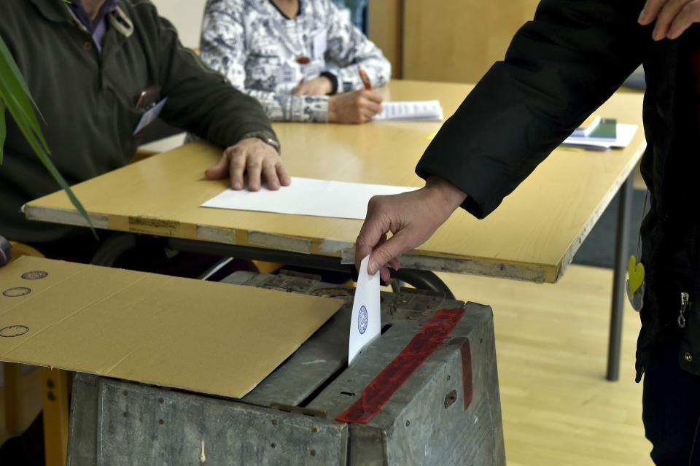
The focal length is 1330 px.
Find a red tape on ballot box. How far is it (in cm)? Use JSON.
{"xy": [402, 367], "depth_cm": 171.6}
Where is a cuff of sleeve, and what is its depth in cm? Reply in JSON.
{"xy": [464, 174], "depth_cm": 173.9}
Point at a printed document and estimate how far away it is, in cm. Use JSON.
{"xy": [411, 111], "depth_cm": 284.7}
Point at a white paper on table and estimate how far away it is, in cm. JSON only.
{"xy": [308, 197], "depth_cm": 218.1}
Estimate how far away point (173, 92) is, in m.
2.731
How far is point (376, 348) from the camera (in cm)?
176.9
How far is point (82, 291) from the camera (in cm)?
188.0
